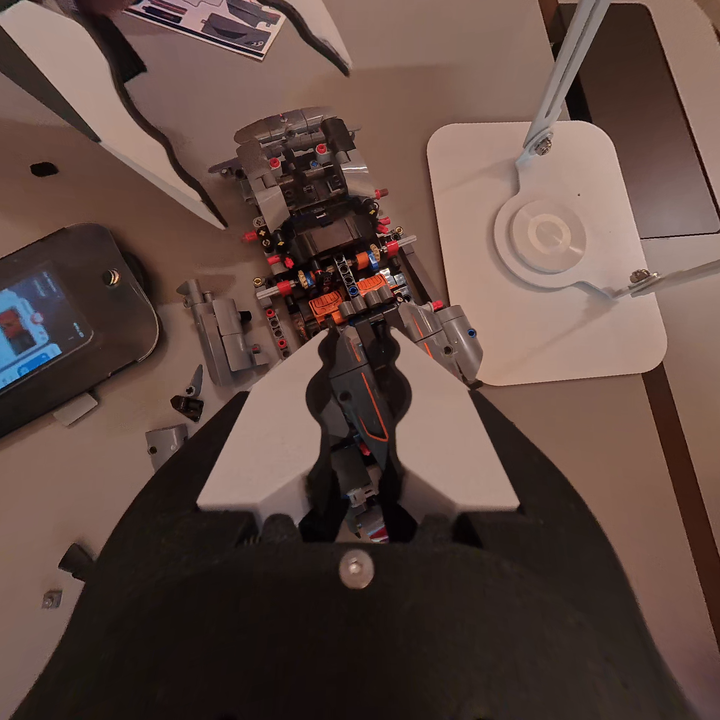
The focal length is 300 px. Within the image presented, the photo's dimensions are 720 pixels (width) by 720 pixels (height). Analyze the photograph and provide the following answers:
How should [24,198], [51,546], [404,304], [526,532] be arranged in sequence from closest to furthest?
[526,532] → [404,304] → [51,546] → [24,198]

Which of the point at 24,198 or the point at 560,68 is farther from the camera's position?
the point at 24,198

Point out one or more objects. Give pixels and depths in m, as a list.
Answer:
- loose grey sub-assembly (226, 335): 0.198 m
- holder (58, 319): 0.196 m
- car (319, 233): 0.189 m
- printed sheet (218, 23): 0.267 m

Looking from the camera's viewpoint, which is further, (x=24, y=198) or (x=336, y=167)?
(x=24, y=198)

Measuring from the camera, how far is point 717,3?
0.10 metres

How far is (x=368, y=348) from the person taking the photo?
0.523 ft

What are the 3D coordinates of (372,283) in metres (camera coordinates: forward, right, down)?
(0.199, 0.008, -0.050)

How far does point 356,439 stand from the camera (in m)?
0.17

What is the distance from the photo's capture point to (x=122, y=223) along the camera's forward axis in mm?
229

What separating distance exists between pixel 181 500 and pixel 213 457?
11mm

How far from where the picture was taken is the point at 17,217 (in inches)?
8.82

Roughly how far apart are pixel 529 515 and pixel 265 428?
6.4 cm

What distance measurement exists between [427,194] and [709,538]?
0.33 metres

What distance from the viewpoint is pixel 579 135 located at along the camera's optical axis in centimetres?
26.6

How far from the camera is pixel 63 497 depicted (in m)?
0.19

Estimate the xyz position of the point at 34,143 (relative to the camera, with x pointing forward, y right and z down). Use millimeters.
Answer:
(235, -254, -168)

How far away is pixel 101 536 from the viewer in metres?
0.19

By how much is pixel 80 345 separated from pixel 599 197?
0.41m
